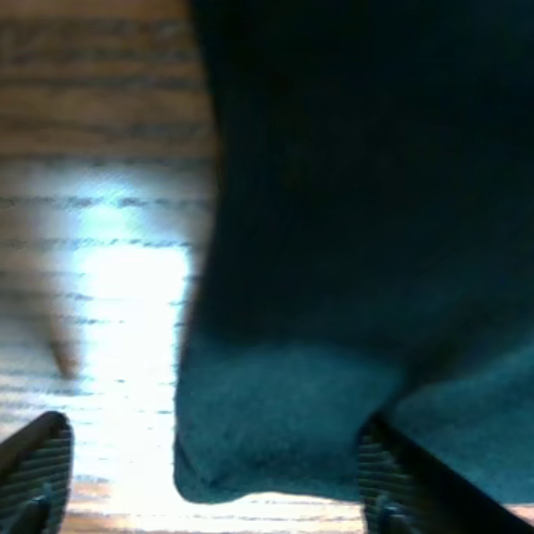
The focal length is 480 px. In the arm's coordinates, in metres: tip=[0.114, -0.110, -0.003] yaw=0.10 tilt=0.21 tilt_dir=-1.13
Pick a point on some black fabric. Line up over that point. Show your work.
Black fabric: at (445, 284)
Where the gripper would land: (213, 421)
Offset right in the picture ≈ 0.037 m
Offset up in the picture ≈ 0.037 m
Picture right, in the arm's axes = (cos(yaw), sin(yaw)) = (cos(0.10), sin(0.10)) = (0.995, 0.100)
Picture up, in the arm's axes = (-sin(yaw), cos(yaw)) = (-0.100, 0.995)
Move = offset right · picture right + offset up · picture up = 0.037 · (0.995, 0.100) + 0.037 · (-0.100, 0.995) = (0.033, 0.041) m
New position = tip + move = (0.114, -0.110) + (0.033, 0.041) = (0.147, -0.069) m
Distance to move = √(0.033² + 0.041²) = 0.053 m
Lined up before the move (within 0.02 m)? 0.053 ≥ 0.02, so no
